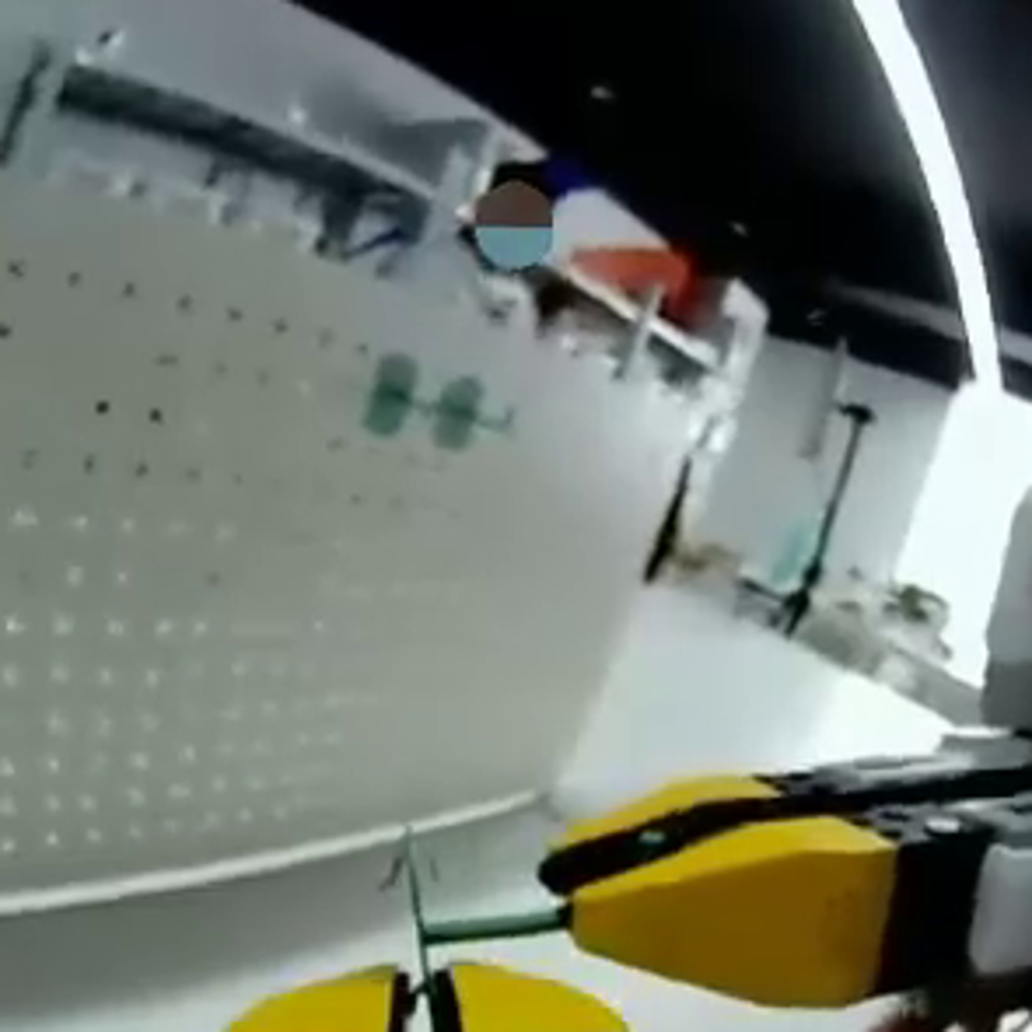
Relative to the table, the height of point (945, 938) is 279 millimetres.
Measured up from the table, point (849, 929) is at 277 millimetres.
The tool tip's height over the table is 242 millimetres.
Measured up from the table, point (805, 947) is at 272 millimetres.
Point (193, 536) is 227 millimetres above the table.
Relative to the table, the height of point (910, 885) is 285 millimetres.
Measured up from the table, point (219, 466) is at 263 millimetres.
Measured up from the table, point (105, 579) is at 203 millimetres.
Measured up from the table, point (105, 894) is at 0 millimetres.
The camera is 326 millimetres above the table.
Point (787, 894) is 278 millimetres above the table.
